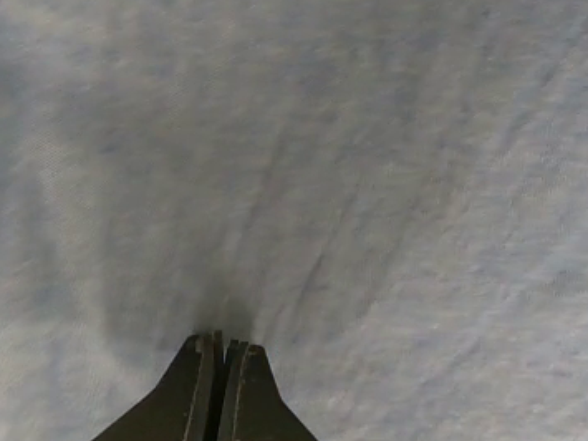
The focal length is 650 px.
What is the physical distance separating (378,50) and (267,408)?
6.2 centimetres

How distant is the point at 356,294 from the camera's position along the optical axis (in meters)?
0.147

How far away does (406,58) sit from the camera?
0.116 meters

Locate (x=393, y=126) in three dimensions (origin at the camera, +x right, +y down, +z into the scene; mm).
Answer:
(18, -17, 124)

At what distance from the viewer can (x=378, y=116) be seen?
4.81 inches

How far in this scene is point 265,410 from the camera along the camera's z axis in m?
0.098

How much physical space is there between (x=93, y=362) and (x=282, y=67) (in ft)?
0.272

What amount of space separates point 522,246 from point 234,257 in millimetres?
63

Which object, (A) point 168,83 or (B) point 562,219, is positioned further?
(B) point 562,219

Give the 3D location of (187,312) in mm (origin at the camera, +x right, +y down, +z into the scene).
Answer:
(-24, 21, 144)

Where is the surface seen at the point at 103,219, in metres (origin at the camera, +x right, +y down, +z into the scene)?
(-0.037, 0.000, 0.125)

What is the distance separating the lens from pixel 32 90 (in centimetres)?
10.8

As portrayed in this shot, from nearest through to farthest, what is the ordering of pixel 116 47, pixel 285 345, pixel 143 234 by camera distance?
pixel 116 47
pixel 143 234
pixel 285 345

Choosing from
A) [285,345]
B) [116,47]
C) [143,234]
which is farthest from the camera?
[285,345]

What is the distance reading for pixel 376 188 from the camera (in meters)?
0.131

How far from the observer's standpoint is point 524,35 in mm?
117

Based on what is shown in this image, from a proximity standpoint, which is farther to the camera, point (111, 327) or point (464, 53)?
point (111, 327)

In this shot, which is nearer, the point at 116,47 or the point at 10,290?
the point at 116,47

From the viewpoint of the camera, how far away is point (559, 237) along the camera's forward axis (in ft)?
0.480

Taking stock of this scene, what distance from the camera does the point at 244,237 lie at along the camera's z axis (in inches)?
5.25

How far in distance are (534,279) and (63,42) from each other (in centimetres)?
11.2

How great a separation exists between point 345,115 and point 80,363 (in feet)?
0.278

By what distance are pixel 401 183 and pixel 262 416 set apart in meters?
0.057
